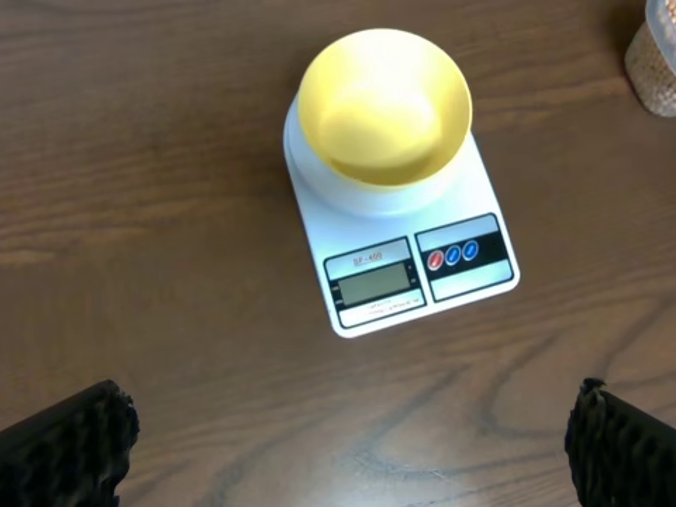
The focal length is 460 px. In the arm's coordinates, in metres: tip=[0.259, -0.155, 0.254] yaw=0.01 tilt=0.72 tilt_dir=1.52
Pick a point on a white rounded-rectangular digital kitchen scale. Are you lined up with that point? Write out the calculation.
White rounded-rectangular digital kitchen scale: at (380, 268)
Spot straight below the gripper: (336, 385)
Gap right in the picture ≈ 0.032 m
Gap up in the picture ≈ 0.088 m
Picture right, in the arm's axes = (cos(yaw), sin(yaw)) = (cos(0.01), sin(0.01)) = (1.000, 0.010)
Picture up, in the arm's axes = (-sin(yaw), cos(yaw)) = (-0.010, 1.000)
Move = gap right × picture right + gap up × picture up = 0.032 × (1.000, 0.010) + 0.088 × (-0.010, 1.000) = (0.031, 0.088) m
Target = tip + move = (0.259, -0.155) + (0.031, 0.088) = (0.290, -0.067) m
Length of the move = √(0.031² + 0.088²) = 0.093 m
Lined up (within 0.02 m)? 0.093 ≥ 0.02, so no
